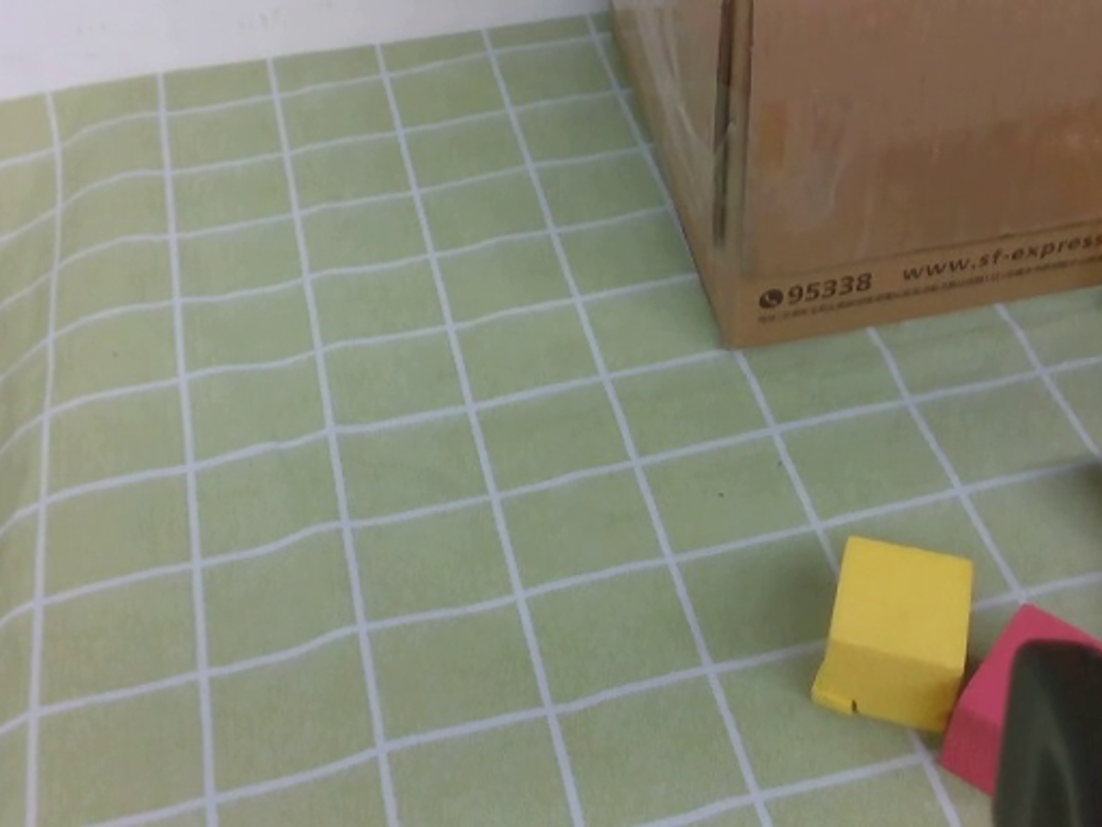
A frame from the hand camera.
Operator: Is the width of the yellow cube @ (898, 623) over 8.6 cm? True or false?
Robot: false
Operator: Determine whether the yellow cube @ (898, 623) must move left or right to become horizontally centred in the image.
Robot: left
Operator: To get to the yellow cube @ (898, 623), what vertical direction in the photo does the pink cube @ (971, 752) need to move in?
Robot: up
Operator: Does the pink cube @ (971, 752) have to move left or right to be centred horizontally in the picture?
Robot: left
